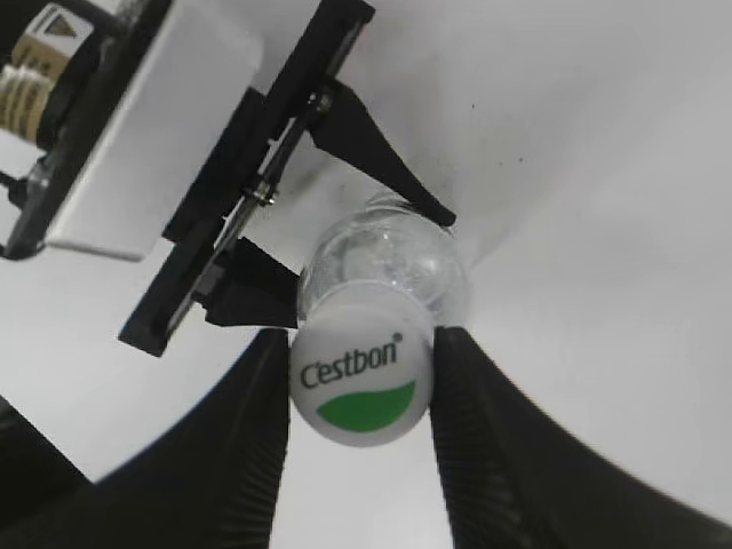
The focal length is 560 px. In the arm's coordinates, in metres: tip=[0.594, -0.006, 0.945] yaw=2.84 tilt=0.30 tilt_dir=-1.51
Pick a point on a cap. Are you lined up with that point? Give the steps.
Cap: at (360, 381)
Spot straight below the gripper: (363, 371)
Offset right in the image ≈ 0.000 m
Offset up in the image ≈ 0.001 m
Image right, in the arm's axes = (cos(yaw), sin(yaw)) = (cos(2.84), sin(2.84)) = (-0.955, 0.297)
Image up, in the arm's axes = (-sin(yaw), cos(yaw)) = (-0.297, -0.955)
Move = offset right × image right + offset up × image up = 0.000 × (-0.955, 0.297) + 0.001 × (-0.297, -0.955) = (0.000, -0.001) m
Target = tip + move = (0.594, -0.006) + (0.000, -0.001) = (0.594, -0.007) m
Distance to move = √(0.000² + (-0.001)²) = 0.001 m
Lined up (within 0.02 m)? 0.001 < 0.02, so yes
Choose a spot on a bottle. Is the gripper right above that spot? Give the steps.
Bottle: at (395, 257)
Spot straight below the gripper: (363, 371)
Offset right in the image ≈ 0.005 m
Offset up in the image ≈ 0.020 m
Image right, in the arm's axes = (cos(yaw), sin(yaw)) = (cos(2.84), sin(2.84)) = (-0.955, 0.297)
Image up, in the arm's axes = (-sin(yaw), cos(yaw)) = (-0.297, -0.955)
Move = offset right × image right + offset up × image up = 0.005 × (-0.955, 0.297) + 0.020 × (-0.297, -0.955) = (-0.011, -0.018) m
Target = tip + move = (0.594, -0.006) + (-0.011, -0.018) = (0.583, -0.024) m
Distance to move = √((-0.011)² + (-0.018)²) = 0.021 m
Lined up (within 0.02 m)? 0.021 ≥ 0.02, so no
